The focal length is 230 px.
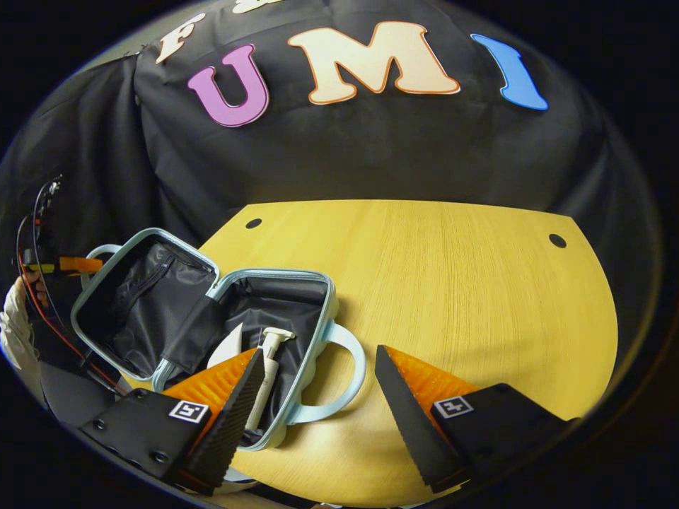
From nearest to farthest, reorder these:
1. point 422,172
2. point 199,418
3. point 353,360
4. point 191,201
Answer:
point 199,418
point 353,360
point 422,172
point 191,201

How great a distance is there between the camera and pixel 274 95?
45.7 cm

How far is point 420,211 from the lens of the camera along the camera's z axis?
0.580 meters

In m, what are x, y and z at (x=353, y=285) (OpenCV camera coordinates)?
(0.027, 0.066, 0.418)

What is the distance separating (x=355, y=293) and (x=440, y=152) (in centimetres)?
44.9

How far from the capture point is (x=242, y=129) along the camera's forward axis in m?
0.555

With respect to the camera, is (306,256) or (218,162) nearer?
(306,256)

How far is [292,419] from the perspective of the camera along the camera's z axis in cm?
19.2

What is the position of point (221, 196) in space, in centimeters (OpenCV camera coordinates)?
(-46.2, -26.8, 78.9)

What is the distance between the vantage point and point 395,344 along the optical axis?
1.001 ft

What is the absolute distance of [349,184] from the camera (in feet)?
2.099

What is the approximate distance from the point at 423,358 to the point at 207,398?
287mm

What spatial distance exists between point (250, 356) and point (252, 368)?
17mm

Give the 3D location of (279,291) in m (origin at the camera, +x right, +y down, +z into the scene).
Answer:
(-0.101, 0.071, 0.372)

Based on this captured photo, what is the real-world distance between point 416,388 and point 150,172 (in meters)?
1.126

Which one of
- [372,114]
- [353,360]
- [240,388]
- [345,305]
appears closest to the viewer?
[240,388]

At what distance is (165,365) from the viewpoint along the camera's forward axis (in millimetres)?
233

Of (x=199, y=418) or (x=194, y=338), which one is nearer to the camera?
(x=199, y=418)

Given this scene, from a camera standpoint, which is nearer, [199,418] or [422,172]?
[199,418]

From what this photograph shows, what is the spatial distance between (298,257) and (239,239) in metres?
0.252

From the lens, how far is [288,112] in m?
0.496

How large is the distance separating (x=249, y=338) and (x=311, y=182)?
53.4 cm

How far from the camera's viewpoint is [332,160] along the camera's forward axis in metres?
0.590
